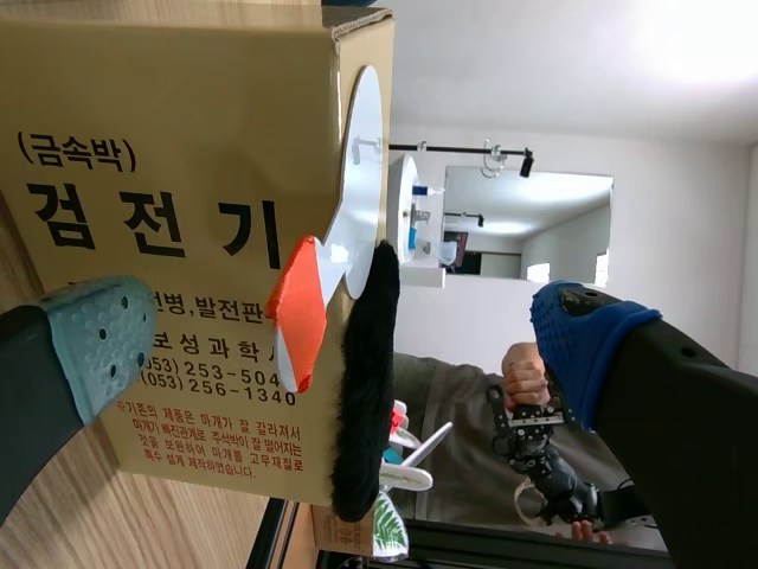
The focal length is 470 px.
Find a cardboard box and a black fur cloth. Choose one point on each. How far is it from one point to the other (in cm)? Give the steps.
Cardboard box: at (172, 129), depth ≈ 11.2 cm
Black fur cloth: at (367, 343), depth ≈ 15.3 cm
Difference in the image plane ≈ 7.3 cm
Depth difference = 15.3 - 11.2 = 4.1 cm
Distance = √(difference in the image plane² + depth difference²) = √(7.3² + 4.1²) = 8.4 cm
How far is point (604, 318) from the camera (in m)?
0.09
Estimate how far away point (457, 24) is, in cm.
155.0
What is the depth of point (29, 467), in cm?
8.3
